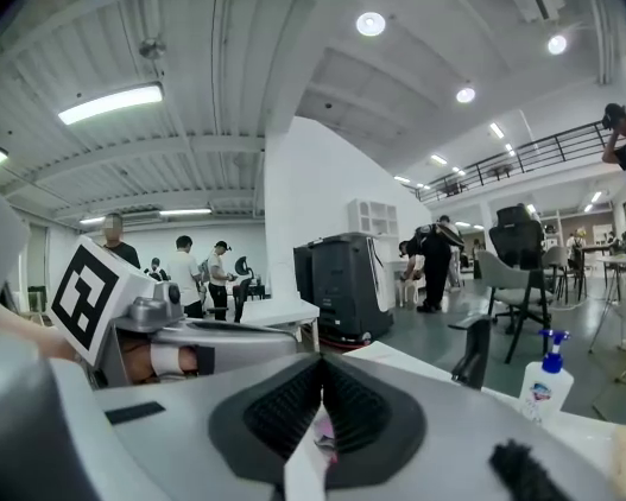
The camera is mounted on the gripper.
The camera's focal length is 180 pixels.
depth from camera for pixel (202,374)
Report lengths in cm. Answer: 9.5
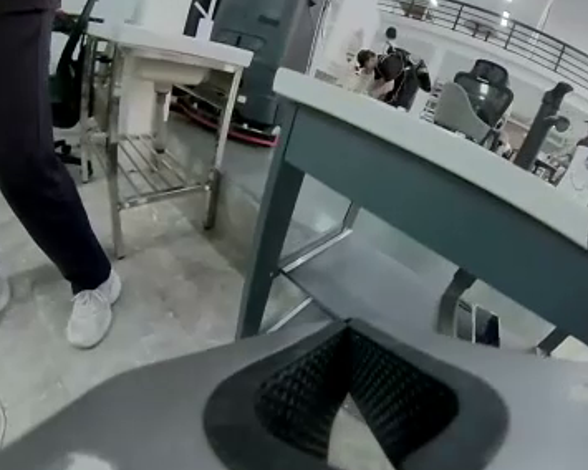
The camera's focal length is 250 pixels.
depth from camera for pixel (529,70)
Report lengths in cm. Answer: 304.2
